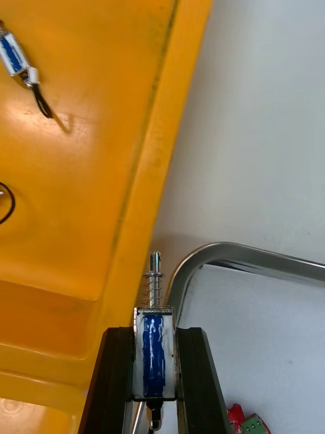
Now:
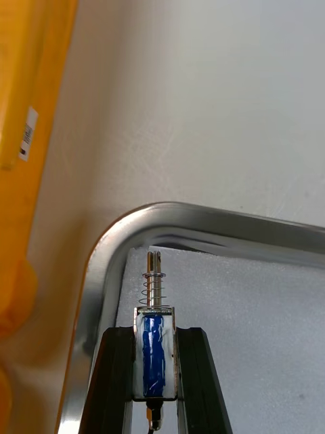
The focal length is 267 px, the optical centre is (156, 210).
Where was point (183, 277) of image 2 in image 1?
[228, 288]
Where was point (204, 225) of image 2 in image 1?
[255, 261]
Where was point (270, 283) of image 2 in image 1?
[285, 294]
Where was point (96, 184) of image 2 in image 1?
[171, 218]
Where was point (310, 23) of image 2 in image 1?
out of view
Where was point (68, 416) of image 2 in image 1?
hidden
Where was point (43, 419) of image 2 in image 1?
hidden
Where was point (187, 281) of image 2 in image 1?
[230, 290]
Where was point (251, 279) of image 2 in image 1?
[273, 291]
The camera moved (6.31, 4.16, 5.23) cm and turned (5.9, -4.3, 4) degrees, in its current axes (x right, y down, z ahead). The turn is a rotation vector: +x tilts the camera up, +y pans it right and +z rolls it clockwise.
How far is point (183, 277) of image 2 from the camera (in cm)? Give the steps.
In image 1: (228, 288)
Lens distortion: small
Corrected for the turn = (228, 288) rotated by (-5.9, 4.3, -4) degrees = (260, 315)
Parallax in x = 260 - 183 = 77 px
Pixels from centre = 260 - 156 = 104 px
Depth = (focal length * move right - pixels from centre * move ahead) / parallax = (267 * 6.31 - 104 * 5.23) / 77 = (1684.77 - 543.92) / 77 = 1140.85 / 77 = 14.8 cm
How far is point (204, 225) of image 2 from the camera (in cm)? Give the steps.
In image 1: (255, 261)
Lens distortion: small
Corrected for the turn = (255, 261) rotated by (-5.9, 4.3, -4) degrees = (286, 284)
Parallax in x = 286 - 204 = 82 px
Pixels from centre = 286 - 156 = 130 px
Depth = (focal length * move right - pixels from centre * move ahead) / parallax = (267 * 6.31 - 130 * 5.23) / 82 = (1684.77 - 679.9) / 82 = 1004.87 / 82 = 12.3 cm
